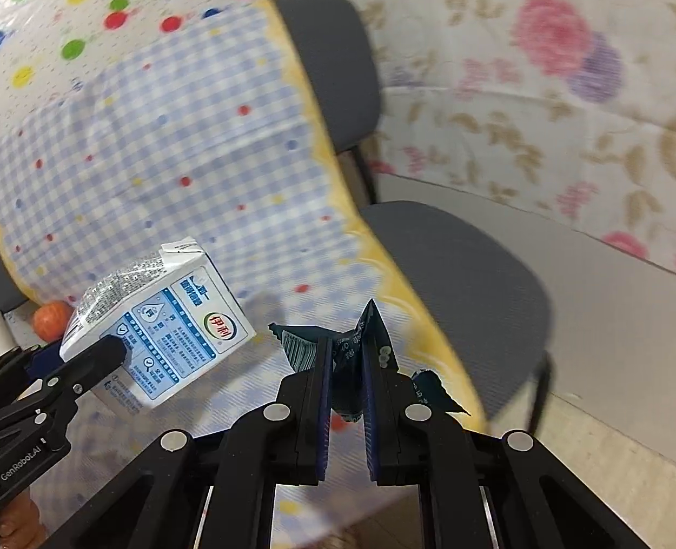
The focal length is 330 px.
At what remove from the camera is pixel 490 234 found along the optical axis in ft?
1.815

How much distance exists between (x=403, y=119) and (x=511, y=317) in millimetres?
447

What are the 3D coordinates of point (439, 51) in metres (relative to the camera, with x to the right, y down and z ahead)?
(0.156, -0.346, 0.415)

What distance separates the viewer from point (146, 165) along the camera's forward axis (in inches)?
15.90

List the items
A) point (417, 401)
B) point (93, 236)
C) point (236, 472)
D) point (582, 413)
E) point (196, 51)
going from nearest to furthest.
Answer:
point (236, 472) < point (417, 401) < point (196, 51) < point (93, 236) < point (582, 413)

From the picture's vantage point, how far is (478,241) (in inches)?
13.47

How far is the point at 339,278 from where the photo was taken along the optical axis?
14.18 inches

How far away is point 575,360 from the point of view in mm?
516

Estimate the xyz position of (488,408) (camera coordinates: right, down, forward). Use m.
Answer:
(0.110, 0.100, 0.214)

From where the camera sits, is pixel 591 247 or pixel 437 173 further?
pixel 437 173

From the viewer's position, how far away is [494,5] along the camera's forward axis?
0.979ft

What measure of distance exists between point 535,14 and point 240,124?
43.0 cm

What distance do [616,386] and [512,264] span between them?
0.450 meters

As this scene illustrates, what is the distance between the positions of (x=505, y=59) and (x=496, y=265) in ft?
0.972

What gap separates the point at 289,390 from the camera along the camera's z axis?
90mm

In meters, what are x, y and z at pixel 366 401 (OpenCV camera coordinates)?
(0.008, 0.036, 0.090)

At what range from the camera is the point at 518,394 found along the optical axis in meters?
0.222

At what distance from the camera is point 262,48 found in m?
0.388

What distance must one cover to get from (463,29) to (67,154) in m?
0.608

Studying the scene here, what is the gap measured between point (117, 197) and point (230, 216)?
18.3cm

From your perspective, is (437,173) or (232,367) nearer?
(232,367)

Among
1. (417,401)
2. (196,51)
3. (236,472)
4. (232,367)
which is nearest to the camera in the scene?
(236,472)
